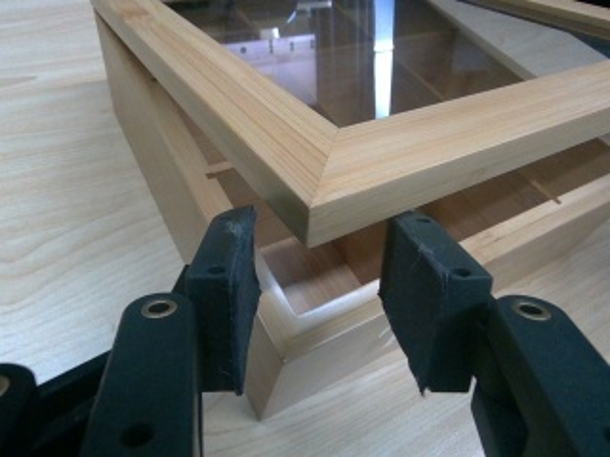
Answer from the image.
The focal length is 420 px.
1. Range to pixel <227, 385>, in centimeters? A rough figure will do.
8 cm from the camera.
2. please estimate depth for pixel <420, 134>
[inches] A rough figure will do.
About 4 in from the camera.
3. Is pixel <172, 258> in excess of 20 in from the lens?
No.
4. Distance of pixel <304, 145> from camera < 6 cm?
No.
